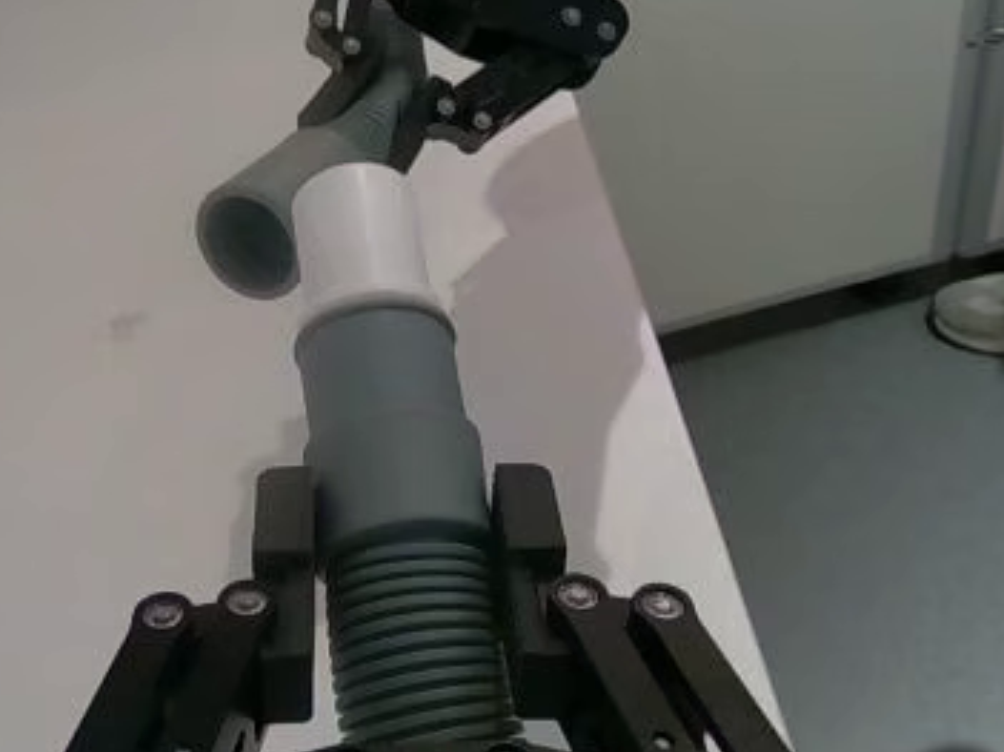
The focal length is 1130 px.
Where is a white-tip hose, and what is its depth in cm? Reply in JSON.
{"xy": [356, 210], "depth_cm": 19.3}
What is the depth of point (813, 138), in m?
1.17
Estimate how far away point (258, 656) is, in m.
0.15
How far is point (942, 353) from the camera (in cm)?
125.7
